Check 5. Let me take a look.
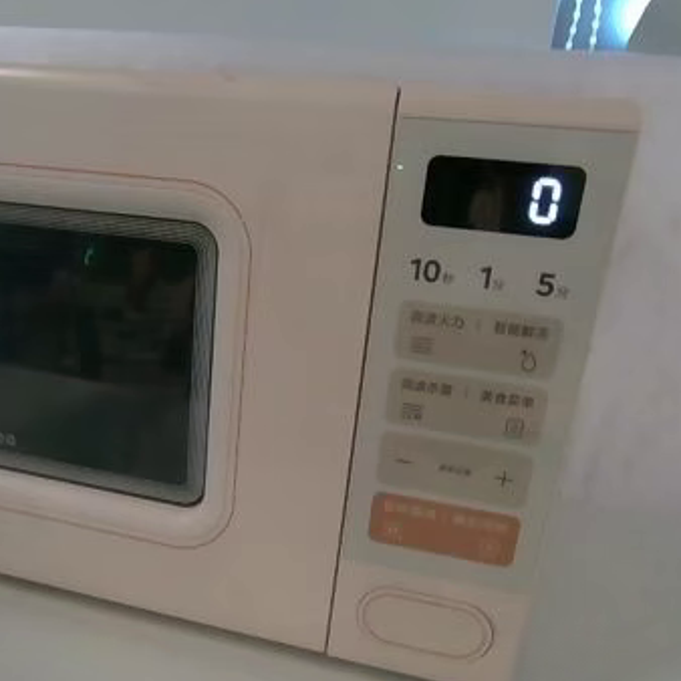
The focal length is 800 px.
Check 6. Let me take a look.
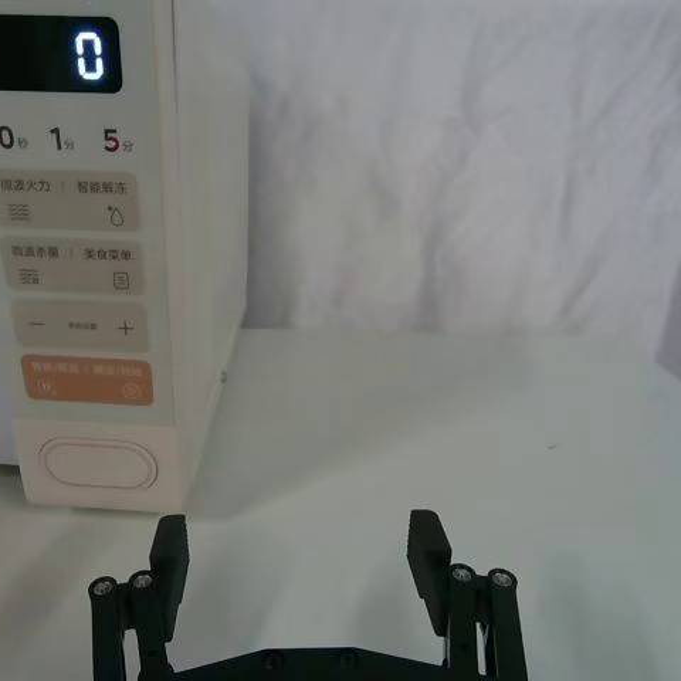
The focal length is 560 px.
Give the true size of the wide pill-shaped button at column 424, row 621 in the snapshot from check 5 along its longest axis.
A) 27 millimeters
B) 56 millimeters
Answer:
B) 56 millimeters
